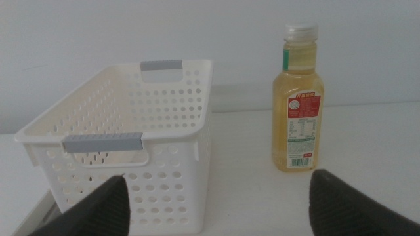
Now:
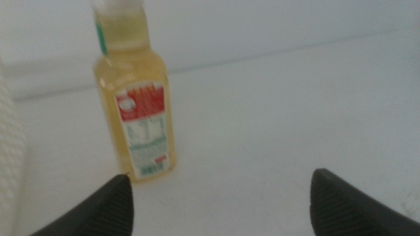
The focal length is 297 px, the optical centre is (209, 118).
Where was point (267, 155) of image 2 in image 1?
[401, 173]
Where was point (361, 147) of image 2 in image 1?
out of view
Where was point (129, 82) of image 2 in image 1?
[299, 90]
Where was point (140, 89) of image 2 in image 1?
[305, 95]
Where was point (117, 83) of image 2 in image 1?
[291, 90]
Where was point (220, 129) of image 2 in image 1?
[357, 149]
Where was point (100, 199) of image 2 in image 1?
on the gripper
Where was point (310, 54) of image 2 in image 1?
out of view
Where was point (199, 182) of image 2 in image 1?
hidden
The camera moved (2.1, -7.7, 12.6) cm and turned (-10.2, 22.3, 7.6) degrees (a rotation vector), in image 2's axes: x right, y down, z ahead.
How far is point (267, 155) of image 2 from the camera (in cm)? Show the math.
Match in image 1: (401, 173)
Lens distortion: small
Without the rotation = (401, 173) rotated by (10.2, -22.3, -7.6) degrees = (265, 100)
Shift in y = 100 - 155 = -55 px
Pixels from centre = 100 - 118 = -18 px
Depth = (focal length × move down - pixels from centre × move ahead) / shift = (297 × (-7.7) - (-18) × 12.6) / (-55) = (-2286.9 - (-226.8)) / (-55) = -2060.1 / (-55) = 37.5 cm
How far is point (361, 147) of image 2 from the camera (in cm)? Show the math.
Match in image 1: out of view, so can't triangulate
Depth by eye ≈ 38.2 cm
